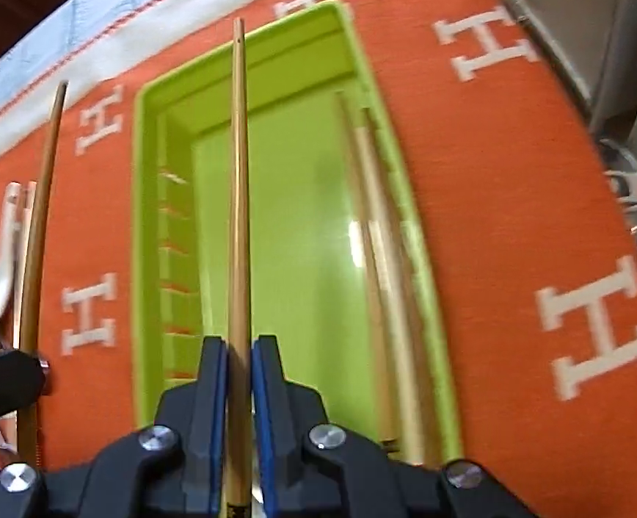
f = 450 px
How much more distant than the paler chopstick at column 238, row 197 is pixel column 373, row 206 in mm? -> Roughly 53 millimetres farther from the camera.
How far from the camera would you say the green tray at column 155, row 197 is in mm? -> It's 204 millimetres away.
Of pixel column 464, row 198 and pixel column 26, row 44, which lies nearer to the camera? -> It looks like pixel column 464, row 198 is nearer.
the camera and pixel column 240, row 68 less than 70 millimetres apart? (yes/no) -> No
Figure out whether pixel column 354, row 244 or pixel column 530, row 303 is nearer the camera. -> Pixel column 530, row 303 is the nearer one.
